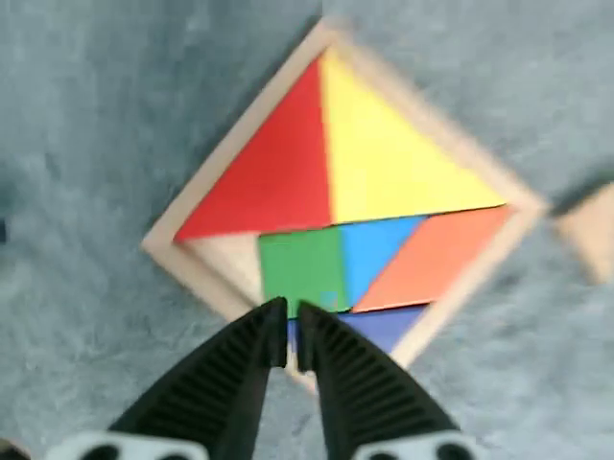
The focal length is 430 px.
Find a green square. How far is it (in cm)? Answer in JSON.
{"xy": [301, 263], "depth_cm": 18.2}
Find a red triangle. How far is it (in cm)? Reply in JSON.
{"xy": [271, 191], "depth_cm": 18.0}
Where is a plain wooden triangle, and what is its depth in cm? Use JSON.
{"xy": [587, 225], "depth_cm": 17.6}
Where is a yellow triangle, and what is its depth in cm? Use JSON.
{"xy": [389, 172], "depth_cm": 17.7}
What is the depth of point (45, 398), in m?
0.199
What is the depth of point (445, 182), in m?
0.176
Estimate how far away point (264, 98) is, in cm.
17.8
